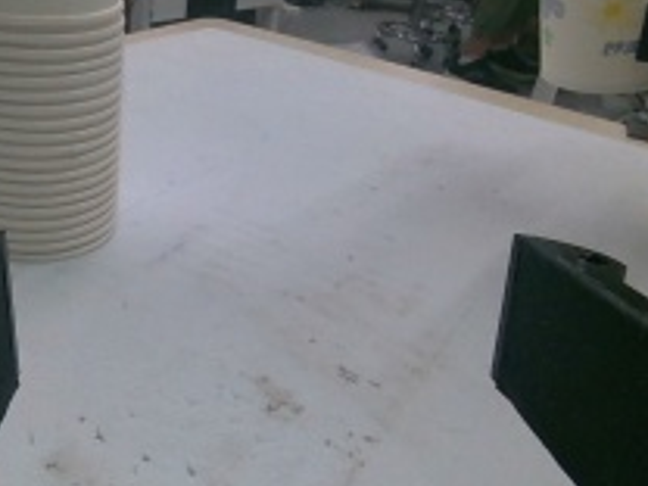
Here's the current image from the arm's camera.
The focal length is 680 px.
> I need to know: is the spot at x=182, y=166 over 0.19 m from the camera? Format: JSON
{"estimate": true}
